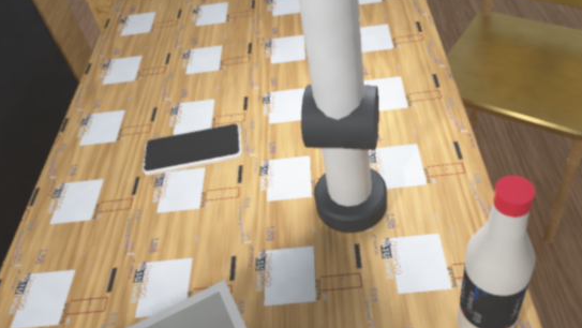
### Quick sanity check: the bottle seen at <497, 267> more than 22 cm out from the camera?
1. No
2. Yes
2

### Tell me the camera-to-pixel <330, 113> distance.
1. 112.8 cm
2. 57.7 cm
2

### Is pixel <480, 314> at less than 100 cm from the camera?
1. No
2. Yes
2

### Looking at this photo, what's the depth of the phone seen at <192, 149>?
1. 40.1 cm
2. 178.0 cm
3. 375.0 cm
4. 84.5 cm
4

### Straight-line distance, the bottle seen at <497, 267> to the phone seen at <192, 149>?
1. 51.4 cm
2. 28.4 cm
1

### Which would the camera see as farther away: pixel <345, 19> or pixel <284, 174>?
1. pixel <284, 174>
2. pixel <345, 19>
1

